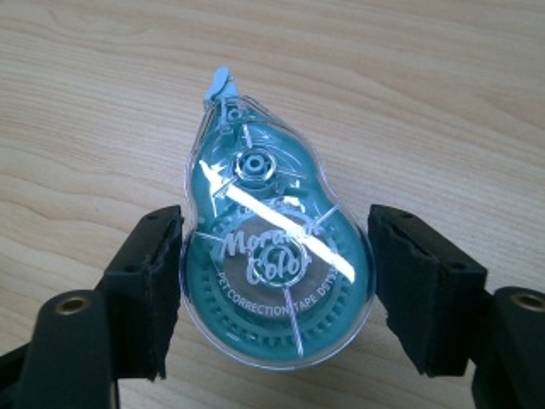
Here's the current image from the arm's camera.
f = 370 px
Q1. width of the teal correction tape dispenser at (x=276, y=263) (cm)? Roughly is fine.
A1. Around 4 cm, I'd say.

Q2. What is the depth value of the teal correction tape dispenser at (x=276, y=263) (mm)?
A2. 80 mm.

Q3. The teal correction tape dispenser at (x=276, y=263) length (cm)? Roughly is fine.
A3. About 6 cm.

